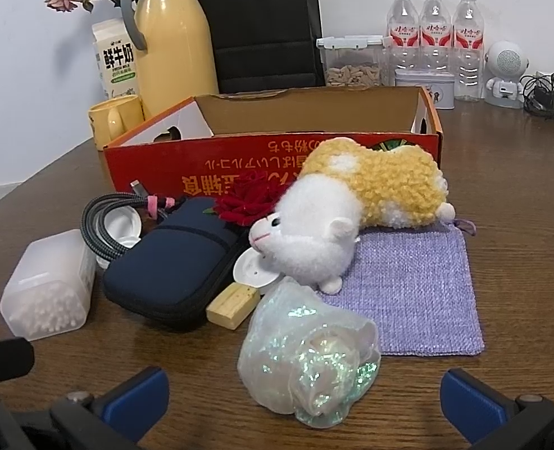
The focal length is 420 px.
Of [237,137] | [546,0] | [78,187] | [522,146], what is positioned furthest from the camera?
[546,0]

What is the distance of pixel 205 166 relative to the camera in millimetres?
387

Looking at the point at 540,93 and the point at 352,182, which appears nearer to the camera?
the point at 352,182

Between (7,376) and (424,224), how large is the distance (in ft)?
0.844

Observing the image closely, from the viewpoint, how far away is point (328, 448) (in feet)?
0.562

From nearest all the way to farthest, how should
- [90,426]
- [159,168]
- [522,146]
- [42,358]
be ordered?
[90,426], [42,358], [159,168], [522,146]

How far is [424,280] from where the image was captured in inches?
9.62

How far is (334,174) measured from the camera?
0.268 metres

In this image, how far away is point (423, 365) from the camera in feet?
0.672

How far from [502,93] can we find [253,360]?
769mm

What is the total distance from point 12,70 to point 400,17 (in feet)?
3.476

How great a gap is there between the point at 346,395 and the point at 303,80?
2.191 feet

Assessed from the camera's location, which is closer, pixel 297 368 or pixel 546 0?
pixel 297 368

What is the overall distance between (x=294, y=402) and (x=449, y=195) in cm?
28.7

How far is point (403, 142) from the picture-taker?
1.081 feet

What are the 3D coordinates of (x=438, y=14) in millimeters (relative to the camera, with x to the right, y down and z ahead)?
(301, -417, 696)

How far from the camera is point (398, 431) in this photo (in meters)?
0.173

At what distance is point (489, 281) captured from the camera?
0.259m

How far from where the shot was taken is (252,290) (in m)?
0.265

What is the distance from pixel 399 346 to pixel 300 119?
42.3 cm

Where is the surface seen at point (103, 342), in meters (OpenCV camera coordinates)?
(-0.116, 0.075, 0.254)

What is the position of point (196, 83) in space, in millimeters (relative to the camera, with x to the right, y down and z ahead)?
(-137, -242, 677)
